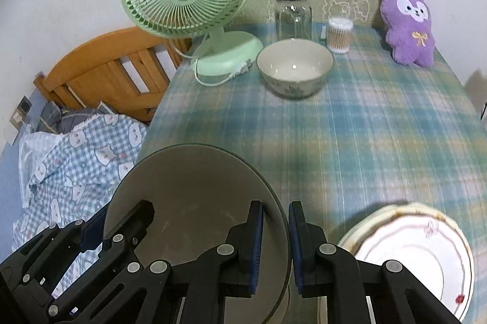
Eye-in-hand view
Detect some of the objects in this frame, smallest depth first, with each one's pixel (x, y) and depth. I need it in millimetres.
white ceramic bowl: [293, 67], 363 mm
cotton swab container: [339, 29], 380 mm

